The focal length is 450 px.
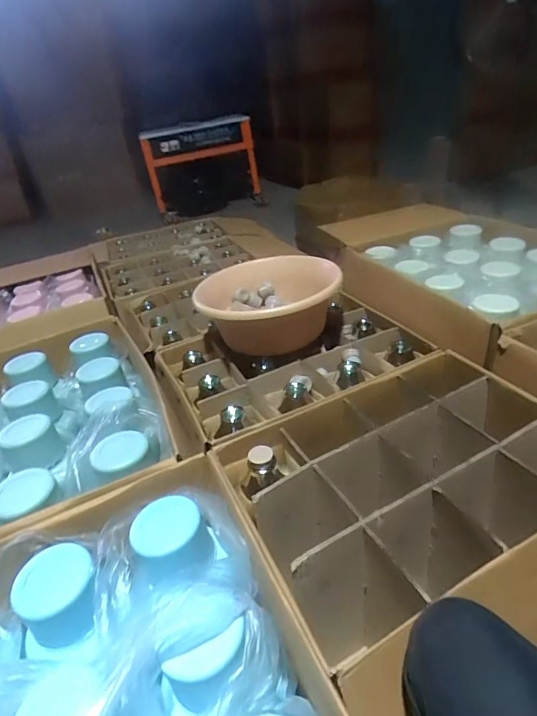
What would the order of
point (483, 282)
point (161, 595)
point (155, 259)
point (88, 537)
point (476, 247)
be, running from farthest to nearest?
point (155, 259)
point (476, 247)
point (483, 282)
point (88, 537)
point (161, 595)

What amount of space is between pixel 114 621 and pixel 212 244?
1741 mm

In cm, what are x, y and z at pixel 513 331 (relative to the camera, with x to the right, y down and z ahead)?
(51.1, -5.6, 93.2)

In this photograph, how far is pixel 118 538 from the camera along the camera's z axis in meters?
0.659

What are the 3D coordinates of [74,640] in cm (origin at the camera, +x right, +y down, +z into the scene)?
(-25.5, 37.1, 58.6)

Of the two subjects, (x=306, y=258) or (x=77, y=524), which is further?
(x=306, y=258)

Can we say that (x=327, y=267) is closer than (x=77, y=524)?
No

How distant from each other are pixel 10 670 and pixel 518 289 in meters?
1.259

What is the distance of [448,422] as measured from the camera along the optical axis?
0.897 m

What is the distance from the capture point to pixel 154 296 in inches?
63.34

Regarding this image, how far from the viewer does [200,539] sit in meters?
0.685

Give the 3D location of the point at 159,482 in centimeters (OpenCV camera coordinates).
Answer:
(-17.4, 19.7, 70.9)

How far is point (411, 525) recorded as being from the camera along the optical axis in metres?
0.731

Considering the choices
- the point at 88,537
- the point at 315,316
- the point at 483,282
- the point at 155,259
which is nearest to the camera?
the point at 88,537

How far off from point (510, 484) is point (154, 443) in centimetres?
65.2

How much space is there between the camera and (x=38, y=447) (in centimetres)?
95.6

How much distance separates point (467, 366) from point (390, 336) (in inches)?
9.43

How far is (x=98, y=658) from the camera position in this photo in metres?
0.557

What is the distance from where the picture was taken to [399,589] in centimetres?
60.5

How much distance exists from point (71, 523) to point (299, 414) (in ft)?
1.502

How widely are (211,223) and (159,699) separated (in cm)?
217.8

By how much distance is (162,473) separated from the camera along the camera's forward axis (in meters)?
0.714

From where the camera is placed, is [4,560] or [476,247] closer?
[4,560]
